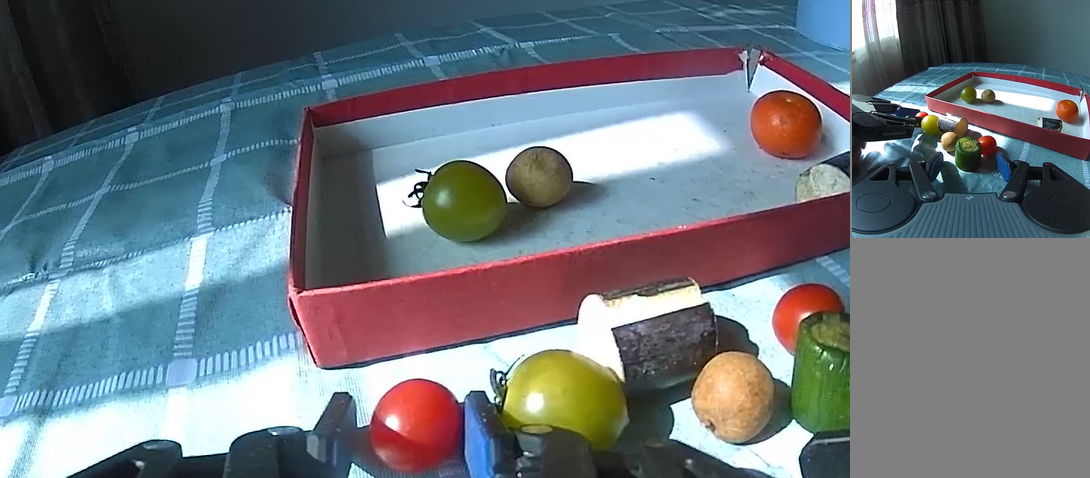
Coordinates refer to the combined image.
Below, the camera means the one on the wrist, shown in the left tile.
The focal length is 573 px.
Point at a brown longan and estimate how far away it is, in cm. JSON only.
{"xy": [538, 176], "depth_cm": 25.0}
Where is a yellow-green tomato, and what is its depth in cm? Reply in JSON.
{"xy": [564, 398], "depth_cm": 13.9}
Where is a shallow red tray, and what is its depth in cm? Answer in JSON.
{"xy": [542, 298], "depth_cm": 19.0}
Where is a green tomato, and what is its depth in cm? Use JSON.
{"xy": [464, 201], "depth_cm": 23.2}
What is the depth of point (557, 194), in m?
0.254
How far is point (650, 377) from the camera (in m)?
0.154
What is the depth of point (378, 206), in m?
0.286
